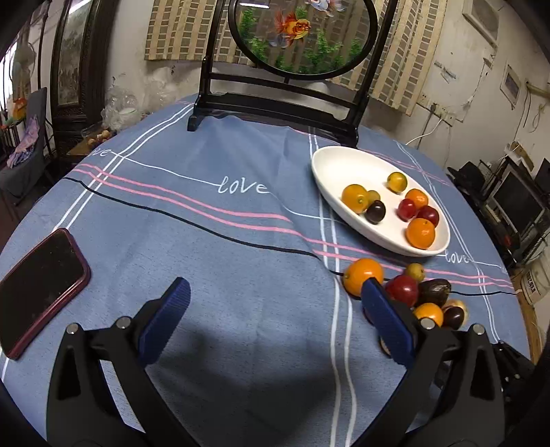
**What is the depth value of the surface at (349, 360)?
A: 7.0 centimetres
B: 1.9 centimetres
C: 3.7 centimetres
D: 13.6 centimetres**
D

**Could you estimate how far the surface at (241, 115) is from the camera?
A: 44.7 centimetres
B: 437.5 centimetres
C: 95.6 centimetres
D: 204.5 centimetres**
A

**please estimate depth for the surface at (181, 242)
A: 7.7 centimetres
B: 18.2 centimetres
C: 11.8 centimetres
D: 28.0 centimetres**
B

